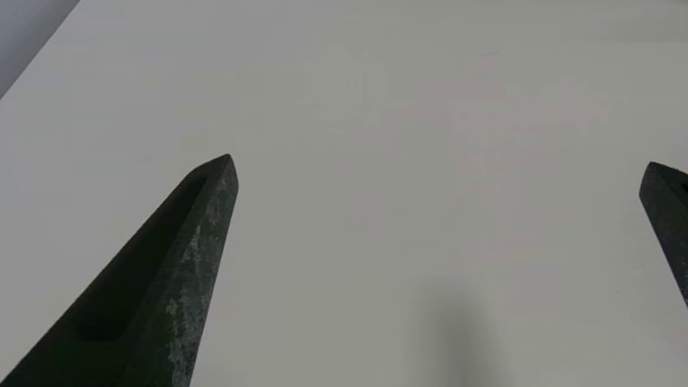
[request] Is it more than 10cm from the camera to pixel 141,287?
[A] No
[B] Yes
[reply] [A]
